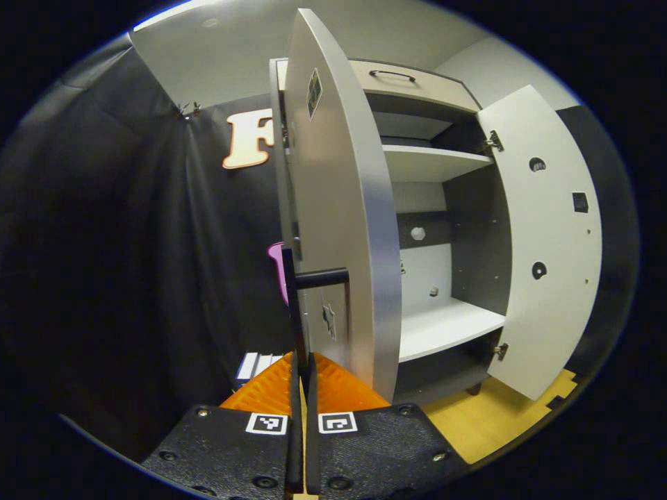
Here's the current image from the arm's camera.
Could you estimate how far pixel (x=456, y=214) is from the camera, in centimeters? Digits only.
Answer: 46.4
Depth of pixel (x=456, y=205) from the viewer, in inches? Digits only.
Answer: 18.1
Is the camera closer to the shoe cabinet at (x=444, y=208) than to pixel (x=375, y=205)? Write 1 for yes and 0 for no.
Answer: 0
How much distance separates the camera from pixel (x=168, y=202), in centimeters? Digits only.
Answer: 55.6
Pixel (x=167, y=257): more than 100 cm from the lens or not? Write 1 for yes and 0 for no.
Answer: 0
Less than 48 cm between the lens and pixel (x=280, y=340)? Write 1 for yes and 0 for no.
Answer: 0
